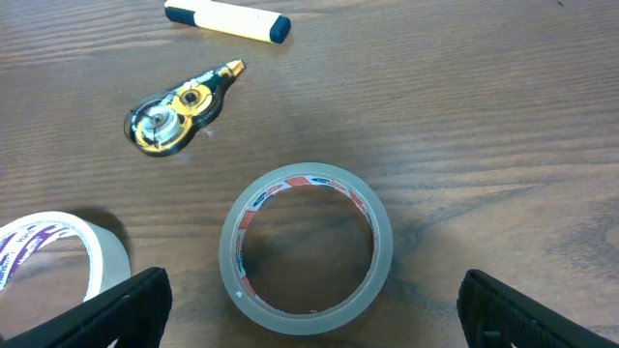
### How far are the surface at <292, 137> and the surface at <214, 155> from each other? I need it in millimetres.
55 millimetres

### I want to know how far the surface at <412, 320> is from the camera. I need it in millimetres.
157 millimetres

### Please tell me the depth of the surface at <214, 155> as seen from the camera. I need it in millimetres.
215 millimetres

